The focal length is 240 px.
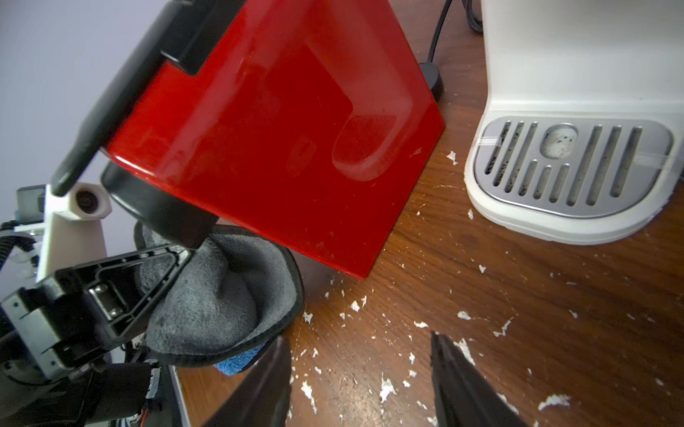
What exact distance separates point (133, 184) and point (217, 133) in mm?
48

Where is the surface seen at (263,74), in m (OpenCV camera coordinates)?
(-0.047, -0.072, 0.133)

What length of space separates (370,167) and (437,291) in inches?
4.34

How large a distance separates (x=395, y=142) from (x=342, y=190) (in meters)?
0.067

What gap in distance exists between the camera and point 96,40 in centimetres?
41.5

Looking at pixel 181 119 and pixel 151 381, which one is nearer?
pixel 181 119

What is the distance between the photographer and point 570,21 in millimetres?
138

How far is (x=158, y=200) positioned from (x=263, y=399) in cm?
11.2

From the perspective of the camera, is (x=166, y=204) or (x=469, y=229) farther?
(x=469, y=229)

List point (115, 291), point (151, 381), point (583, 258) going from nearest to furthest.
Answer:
point (583, 258), point (115, 291), point (151, 381)

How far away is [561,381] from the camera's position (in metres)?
0.141

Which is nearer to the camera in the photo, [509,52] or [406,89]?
[509,52]

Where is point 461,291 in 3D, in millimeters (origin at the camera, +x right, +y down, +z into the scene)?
(88, 57, 188)

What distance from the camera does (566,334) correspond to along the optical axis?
5.80 inches

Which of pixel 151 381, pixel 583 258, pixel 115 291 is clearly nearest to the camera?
pixel 583 258

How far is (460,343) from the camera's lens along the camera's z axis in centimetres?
17.5

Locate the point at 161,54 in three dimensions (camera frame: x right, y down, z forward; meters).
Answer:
(-0.089, -0.071, 0.113)

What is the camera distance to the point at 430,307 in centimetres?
19.5

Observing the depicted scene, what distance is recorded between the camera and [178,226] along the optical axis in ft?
0.439

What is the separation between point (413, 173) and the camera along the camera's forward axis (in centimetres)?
23.9

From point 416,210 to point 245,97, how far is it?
0.561ft

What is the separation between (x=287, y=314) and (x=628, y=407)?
0.229 metres

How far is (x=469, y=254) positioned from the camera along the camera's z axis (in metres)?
0.195
